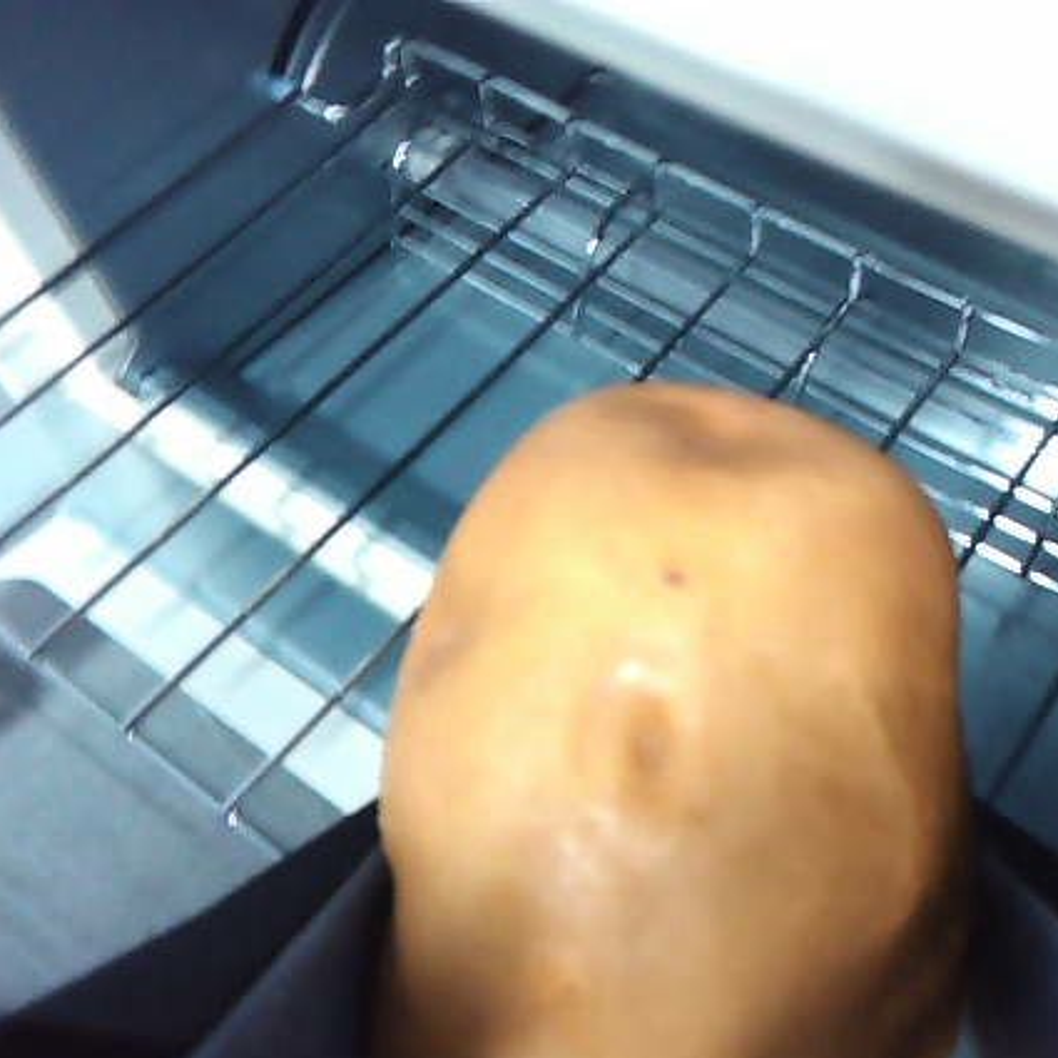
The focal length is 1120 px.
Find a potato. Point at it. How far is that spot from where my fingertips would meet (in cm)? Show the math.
Where the fingertips would meet: at (689, 810), depth ≈ 13.4 cm
Potato: at (678, 807), depth ≈ 8.5 cm
Ahead = object depth − fingertip depth = 8.5 − 13.4 = -4.9 cm
Right of the fingertips ≈ -0.1 cm
Down from the fingertips ≈ -1.0 cm
Straight-line distance = √(ahead² + right² + down²) = √((-4.9)² + (-0.1)² + (-1.0)²) = 5.0 cm
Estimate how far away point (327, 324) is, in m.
0.284
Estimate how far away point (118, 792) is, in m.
0.257
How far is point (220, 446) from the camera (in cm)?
26.0
